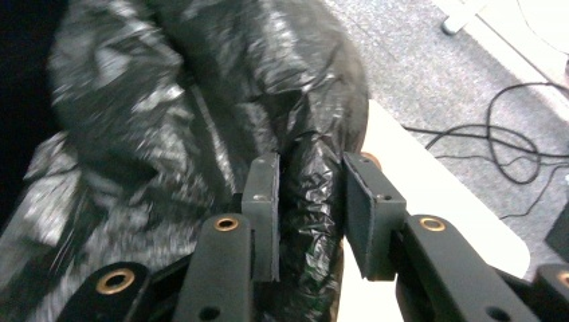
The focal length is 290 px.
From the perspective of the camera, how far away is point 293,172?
0.114m

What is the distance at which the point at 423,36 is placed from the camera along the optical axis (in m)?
1.292

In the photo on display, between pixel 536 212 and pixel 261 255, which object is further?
pixel 536 212

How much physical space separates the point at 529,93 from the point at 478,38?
0.340m

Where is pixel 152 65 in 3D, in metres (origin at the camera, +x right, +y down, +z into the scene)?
(-0.082, -0.059, 0.180)

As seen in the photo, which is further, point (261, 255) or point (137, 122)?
point (137, 122)

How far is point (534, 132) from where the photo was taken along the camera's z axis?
127.2 centimetres

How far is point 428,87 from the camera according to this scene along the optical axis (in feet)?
4.022

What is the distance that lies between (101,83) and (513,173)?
1476 millimetres

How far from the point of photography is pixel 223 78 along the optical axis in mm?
165

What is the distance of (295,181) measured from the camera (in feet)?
0.361

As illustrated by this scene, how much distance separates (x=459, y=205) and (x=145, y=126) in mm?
403

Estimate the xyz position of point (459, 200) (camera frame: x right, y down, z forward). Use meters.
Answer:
(0.243, 0.055, 0.401)

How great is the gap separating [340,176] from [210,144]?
3.57 inches

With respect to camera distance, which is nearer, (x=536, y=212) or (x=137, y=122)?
(x=137, y=122)

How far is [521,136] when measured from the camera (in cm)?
125.4

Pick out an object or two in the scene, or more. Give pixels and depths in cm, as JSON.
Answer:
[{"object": "black bin bag", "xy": [201, 134], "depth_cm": 17.5}]

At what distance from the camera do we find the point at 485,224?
1.308 ft
